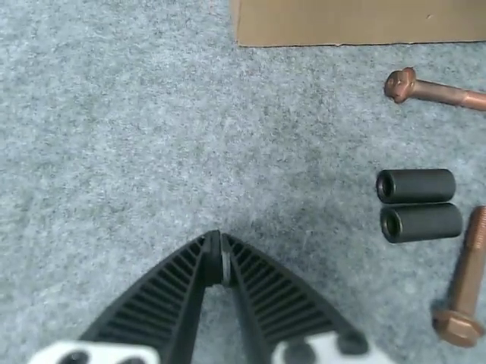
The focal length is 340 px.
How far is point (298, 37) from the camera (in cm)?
21.6
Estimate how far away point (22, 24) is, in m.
0.21
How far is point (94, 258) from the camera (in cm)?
16.0
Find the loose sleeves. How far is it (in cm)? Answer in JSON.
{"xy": [416, 186], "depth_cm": 17.3}
